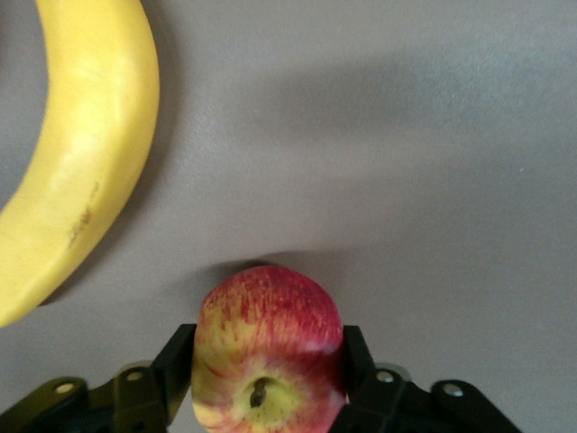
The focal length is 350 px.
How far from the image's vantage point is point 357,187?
0.173m

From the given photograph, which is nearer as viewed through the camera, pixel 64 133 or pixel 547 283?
pixel 64 133

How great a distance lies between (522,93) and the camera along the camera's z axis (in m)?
0.161

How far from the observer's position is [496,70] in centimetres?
15.9

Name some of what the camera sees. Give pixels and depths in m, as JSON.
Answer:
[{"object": "apple", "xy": [269, 352], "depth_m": 0.126}]

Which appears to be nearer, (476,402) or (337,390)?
(476,402)

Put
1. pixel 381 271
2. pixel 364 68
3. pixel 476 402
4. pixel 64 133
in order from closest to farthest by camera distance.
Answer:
1. pixel 476 402
2. pixel 64 133
3. pixel 364 68
4. pixel 381 271

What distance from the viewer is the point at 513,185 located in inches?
6.78

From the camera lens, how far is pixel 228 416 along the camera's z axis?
129mm

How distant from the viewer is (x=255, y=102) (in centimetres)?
16.2

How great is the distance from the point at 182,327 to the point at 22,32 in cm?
15.0

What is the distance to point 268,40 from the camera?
0.510 ft

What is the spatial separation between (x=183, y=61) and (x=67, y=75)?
50 mm

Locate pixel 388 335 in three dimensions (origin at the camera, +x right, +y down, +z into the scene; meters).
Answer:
(0.054, 0.064, 0.194)

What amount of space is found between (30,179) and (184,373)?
0.320ft

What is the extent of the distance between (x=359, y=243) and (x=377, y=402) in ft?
0.303

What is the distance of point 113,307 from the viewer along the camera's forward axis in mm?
190

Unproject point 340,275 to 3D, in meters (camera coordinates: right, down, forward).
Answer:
(0.026, 0.029, 0.185)
